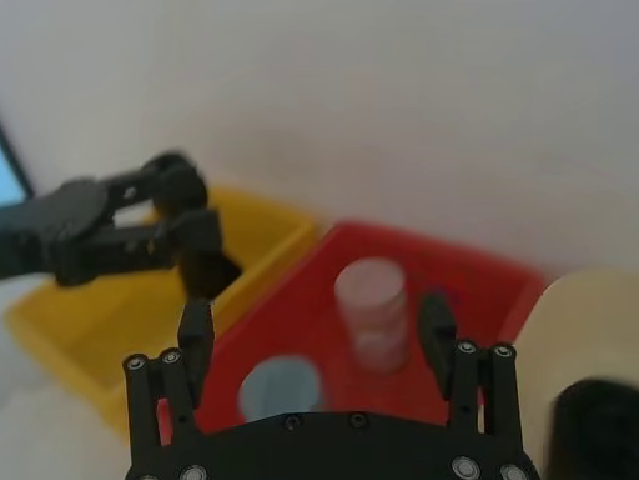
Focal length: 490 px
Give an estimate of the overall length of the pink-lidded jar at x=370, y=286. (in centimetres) about 8.7 centimetres
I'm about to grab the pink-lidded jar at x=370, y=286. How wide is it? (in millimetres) about 47 millimetres
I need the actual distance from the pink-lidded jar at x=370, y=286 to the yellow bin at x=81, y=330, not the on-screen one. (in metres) about 0.306 metres
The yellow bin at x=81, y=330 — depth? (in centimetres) about 48.9 centimetres
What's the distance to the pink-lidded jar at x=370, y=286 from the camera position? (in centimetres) about 35.6 centimetres
